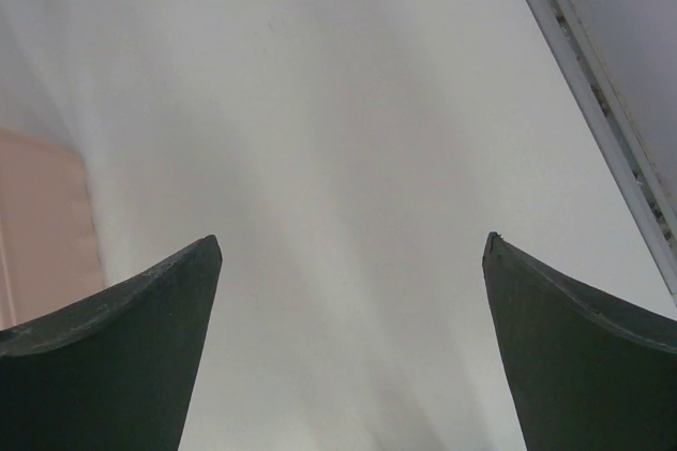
Relative to my fingers, the rail @ (611, 140) is on my right.
The distance between the camera and the rail @ (611, 140) comes out to forty-one centimetres.
